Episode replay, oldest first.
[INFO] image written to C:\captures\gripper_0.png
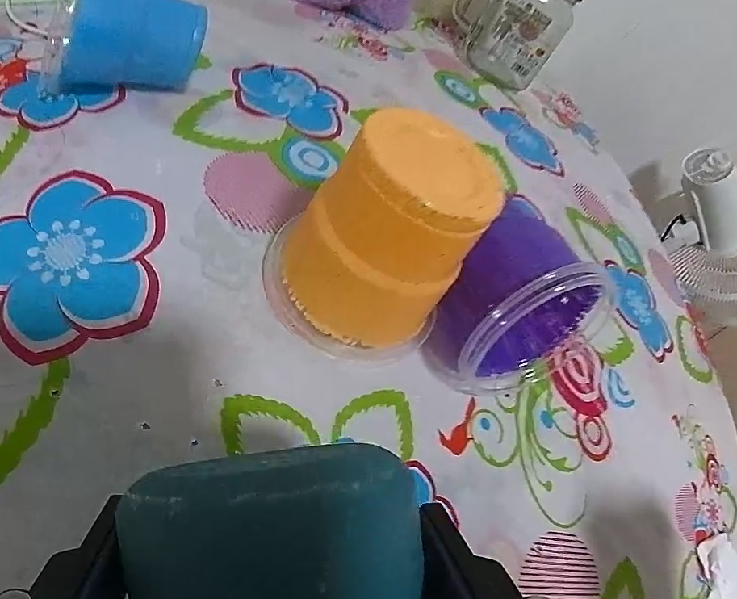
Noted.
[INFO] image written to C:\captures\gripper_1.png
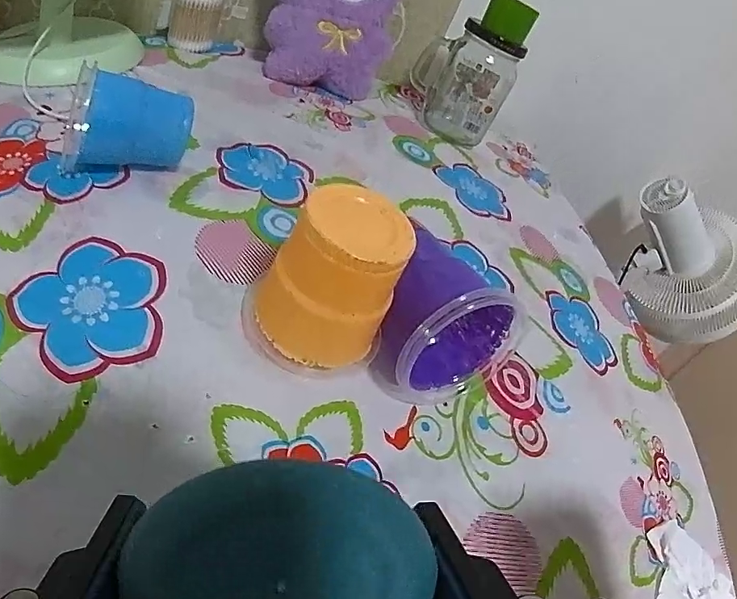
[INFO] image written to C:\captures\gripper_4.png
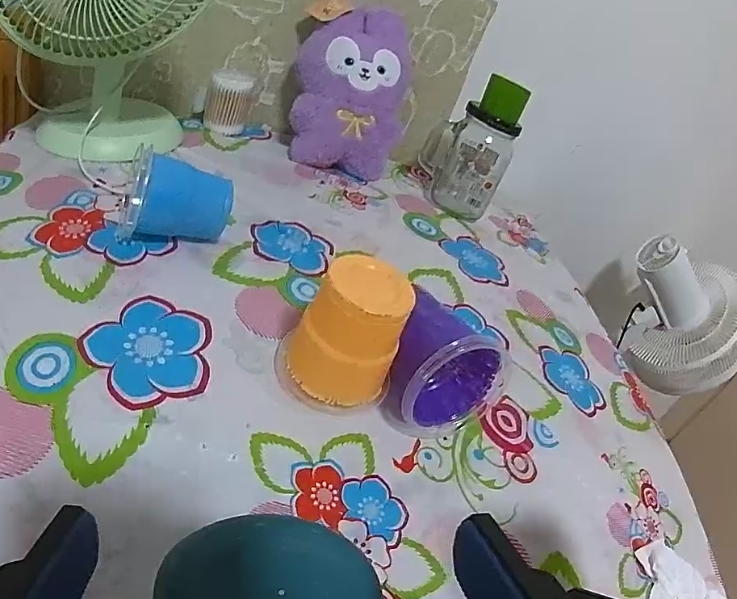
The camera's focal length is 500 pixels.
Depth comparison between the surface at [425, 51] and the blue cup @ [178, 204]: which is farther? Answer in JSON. {"answer": "surface at [425, 51]"}
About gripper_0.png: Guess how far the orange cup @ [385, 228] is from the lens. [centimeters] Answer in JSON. {"answer_cm": 15.5}
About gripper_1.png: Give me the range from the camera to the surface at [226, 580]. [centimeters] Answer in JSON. {"answer_cm": 6.8}
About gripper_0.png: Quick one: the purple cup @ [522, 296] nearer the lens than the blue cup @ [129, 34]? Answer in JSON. {"answer": true}
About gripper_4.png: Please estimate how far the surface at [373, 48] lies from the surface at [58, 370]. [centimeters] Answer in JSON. {"answer_cm": 49.7}
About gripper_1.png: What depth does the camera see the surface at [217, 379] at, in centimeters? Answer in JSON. {"answer_cm": 23.1}
